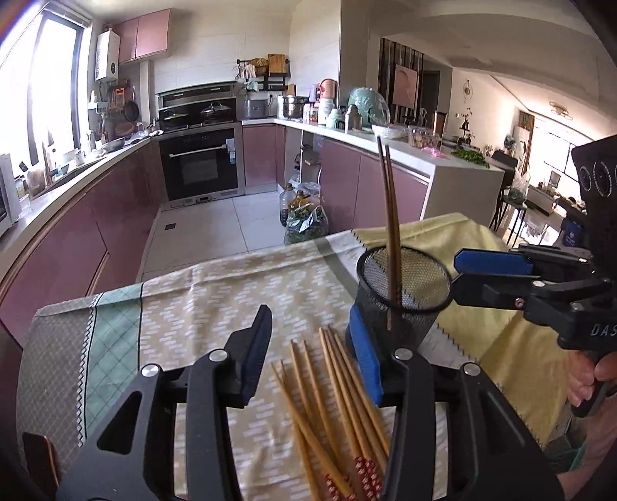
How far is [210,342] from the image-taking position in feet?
0.74

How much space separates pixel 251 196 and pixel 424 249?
7.326 ft

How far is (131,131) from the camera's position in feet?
5.68

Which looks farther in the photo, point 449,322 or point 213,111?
point 213,111

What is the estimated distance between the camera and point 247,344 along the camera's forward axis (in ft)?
0.28

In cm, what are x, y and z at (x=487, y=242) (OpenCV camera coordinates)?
(38.8, -1.7, 41.4)

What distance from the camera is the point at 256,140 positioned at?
2.13 metres

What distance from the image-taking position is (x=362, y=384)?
0.20m

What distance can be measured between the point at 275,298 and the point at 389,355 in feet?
0.74

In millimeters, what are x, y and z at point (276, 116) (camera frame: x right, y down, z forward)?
(-359, -1407, 2222)

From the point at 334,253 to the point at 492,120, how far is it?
20.635ft

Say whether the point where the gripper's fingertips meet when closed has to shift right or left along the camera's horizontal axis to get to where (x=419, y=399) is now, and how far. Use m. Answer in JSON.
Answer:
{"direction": "right", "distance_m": 0.031}

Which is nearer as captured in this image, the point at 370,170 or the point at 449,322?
the point at 449,322

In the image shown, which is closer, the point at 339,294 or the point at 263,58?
the point at 339,294

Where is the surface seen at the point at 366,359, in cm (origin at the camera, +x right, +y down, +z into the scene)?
(2.2, 4.3, 8.4)

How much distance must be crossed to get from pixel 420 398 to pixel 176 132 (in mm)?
2402

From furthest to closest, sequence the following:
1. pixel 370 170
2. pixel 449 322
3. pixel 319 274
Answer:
pixel 370 170 → pixel 319 274 → pixel 449 322

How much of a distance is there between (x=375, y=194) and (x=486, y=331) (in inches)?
32.07

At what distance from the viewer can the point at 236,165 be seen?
219.4 cm

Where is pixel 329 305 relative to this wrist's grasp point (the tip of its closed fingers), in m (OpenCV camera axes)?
(0.024, 0.032, 0.153)

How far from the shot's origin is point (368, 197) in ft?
3.37

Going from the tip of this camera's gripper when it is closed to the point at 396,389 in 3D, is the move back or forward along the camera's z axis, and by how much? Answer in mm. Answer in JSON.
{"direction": "back", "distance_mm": 68}

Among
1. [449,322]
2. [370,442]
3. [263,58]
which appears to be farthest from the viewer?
[263,58]

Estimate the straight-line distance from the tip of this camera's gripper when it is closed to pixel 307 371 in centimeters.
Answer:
11.3

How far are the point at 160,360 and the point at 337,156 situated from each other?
1.23 meters

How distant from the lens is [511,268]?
0.11 m

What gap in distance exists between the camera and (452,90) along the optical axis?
312.4cm
